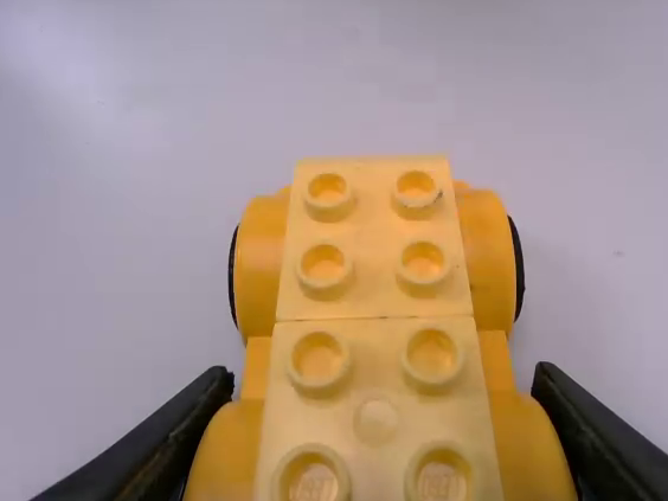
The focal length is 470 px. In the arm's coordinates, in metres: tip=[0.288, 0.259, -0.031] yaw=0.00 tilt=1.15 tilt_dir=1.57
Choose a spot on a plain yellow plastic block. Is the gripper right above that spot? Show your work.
Plain yellow plastic block: at (377, 409)
Where the gripper would land: (383, 392)
Gap right in the image: about -0.001 m
Gap up in the image: about -0.013 m
Image right, in the arm's axes = (cos(yaw), sin(yaw)) = (cos(0.00), sin(0.00)) = (1.000, 0.000)
Image up, in the arm's axes = (-sin(yaw), cos(yaw)) = (0.000, 1.000)
Move = gap right * image right + gap up * image up = -0.001 * (1.000, 0.000) + (-0.013) * (0.000, 1.000) = (-0.001, -0.013) m
Target = tip + move = (0.288, 0.259) + (-0.001, -0.013) = (0.287, 0.246) m
Distance to move = sqrt((-0.001)^2 + (-0.013)^2) = 0.013 m
Lined up (within 0.02 m)? 0.013 < 0.02, so yes
